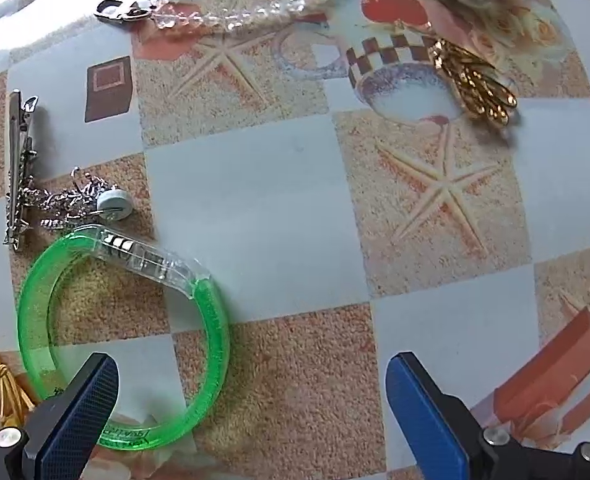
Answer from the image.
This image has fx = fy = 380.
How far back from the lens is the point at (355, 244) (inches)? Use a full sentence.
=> The camera sees the point at (355, 244) at a depth of 4.8in.
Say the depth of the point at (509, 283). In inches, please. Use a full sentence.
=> In this image, the depth of the point at (509, 283) is roughly 4.8in.
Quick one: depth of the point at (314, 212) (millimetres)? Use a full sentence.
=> Measured from the camera, the point at (314, 212) is 123mm away.
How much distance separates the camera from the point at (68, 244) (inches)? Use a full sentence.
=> The range from the camera to the point at (68, 244) is 4.2in.
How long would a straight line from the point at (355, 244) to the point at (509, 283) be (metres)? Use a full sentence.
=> The distance separating the point at (355, 244) and the point at (509, 283) is roughly 0.060m.
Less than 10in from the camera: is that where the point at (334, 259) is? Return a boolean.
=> True
